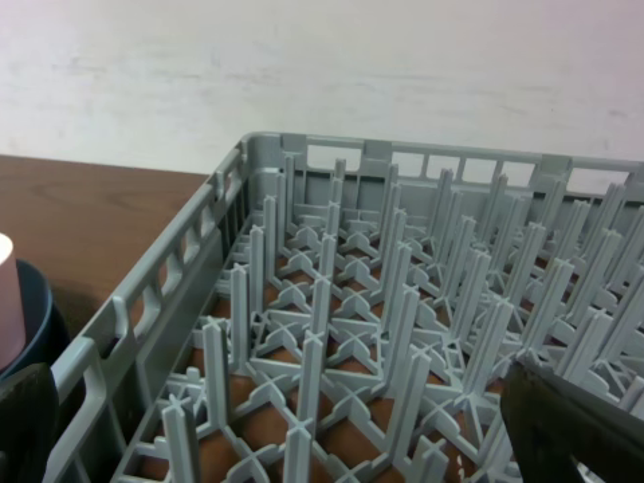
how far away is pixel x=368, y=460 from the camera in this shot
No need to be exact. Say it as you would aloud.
twenty-seven centimetres
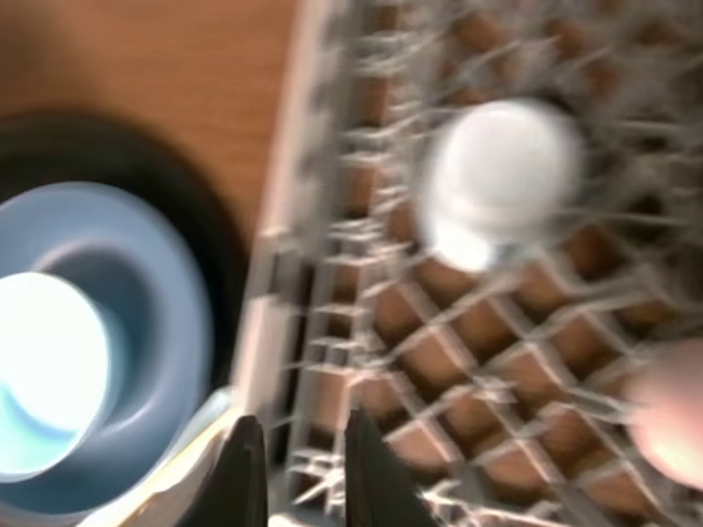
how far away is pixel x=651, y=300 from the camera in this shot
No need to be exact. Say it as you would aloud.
twenty-nine centimetres
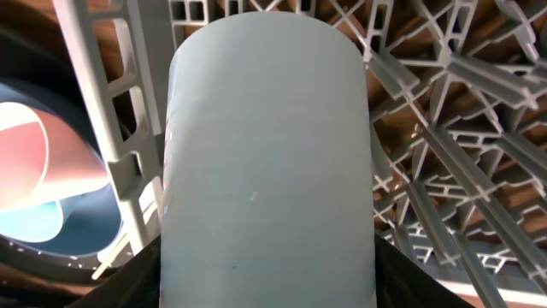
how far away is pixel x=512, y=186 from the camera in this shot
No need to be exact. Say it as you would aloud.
twenty-three centimetres
